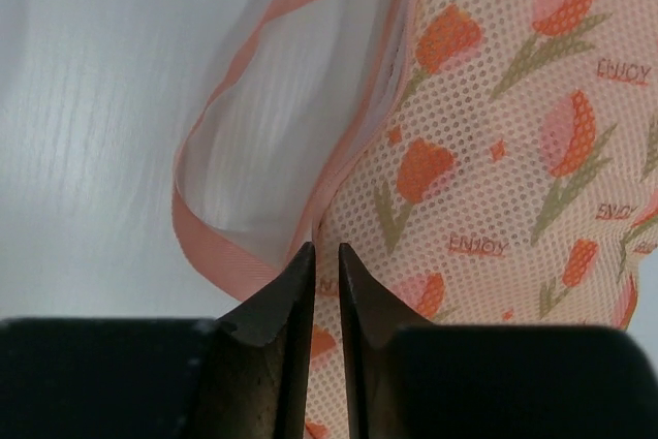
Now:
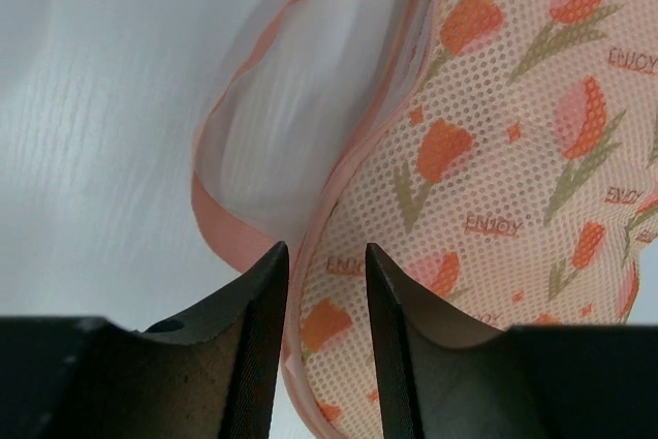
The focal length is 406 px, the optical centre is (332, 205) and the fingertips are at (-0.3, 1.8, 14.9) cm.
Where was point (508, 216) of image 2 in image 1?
[493, 236]
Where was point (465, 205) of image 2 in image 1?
[448, 225]
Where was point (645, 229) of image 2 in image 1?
[643, 241]
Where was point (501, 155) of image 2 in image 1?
[484, 174]
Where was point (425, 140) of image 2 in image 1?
[404, 160]
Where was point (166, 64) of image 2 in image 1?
[145, 84]
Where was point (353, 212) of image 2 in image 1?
[335, 232]
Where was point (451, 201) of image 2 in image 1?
[434, 222]
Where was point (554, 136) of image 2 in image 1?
[540, 154]
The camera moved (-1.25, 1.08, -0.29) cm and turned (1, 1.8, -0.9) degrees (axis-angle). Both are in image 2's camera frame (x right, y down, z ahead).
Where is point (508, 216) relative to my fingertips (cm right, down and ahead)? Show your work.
Same point in image 1: (493, 236)
Lens distortion: small
Corrected for the turn = (493, 236) rotated by (-1, -1.8, 0.9) degrees = (478, 245)
Parallax in x = 478 − 508 = -30 px
Pixels from centre = 478 − 332 = 146 px
Depth = (focal length × move right − pixels from centre × move ahead) ÷ parallax = (406 × (-1.25) − 146 × (-0.29)) ÷ (-30) = (-507.5 − (-42.34)) ÷ (-30) = -465.16 ÷ (-30) = 15.5 cm
Right of the camera = (x − centre x) × depth ÷ focal length = (508 − 332) × 15.5 ÷ 406 = 6.7 cm
Down from the camera = (y − centre y) × depth ÷ focal length = (216 − 205) × 15.5 ÷ 406 = 0.4 cm
Offset = (right, down, depth) − fingertips = (6.7, 0.4, 15.5) − (-0.3, 1.8, 14.9) = (7.0, -1.4, 0.6) cm
Would closing now pinch that exact spot? no
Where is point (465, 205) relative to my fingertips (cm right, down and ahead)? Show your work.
Same point in image 1: (448, 225)
Lens distortion: small
Corrected for the turn = (448, 225) rotated by (-1, -1.8, 0.9) degrees = (434, 234)
Parallax in x = 434 − 465 = -31 px
Pixels from centre = 434 − 332 = 102 px
Depth = (focal length × move right − pixels from centre × move ahead) ÷ parallax = (406 × (-1.25) − 102 × (-0.29)) ÷ (-31) = (-507.5 − (-29.58)) ÷ (-31) = -477.92 ÷ (-31) = 15.4 cm
Right of the camera = (x − centre x) × depth ÷ focal length = (465 − 332) × 15.4 ÷ 406 = 5.0 cm
Down from the camera = (y − centre y) × depth ÷ focal length = (205 − 205) × 15.4 ÷ 406 = 0.0 cm
Offset = (right, down, depth) − fingertips = (5.0, 0.0, 15.4) − (-0.3, 1.8, 14.9) = (5.3, -1.8, 0.5) cm
Would closing now pinch that exact spot? no
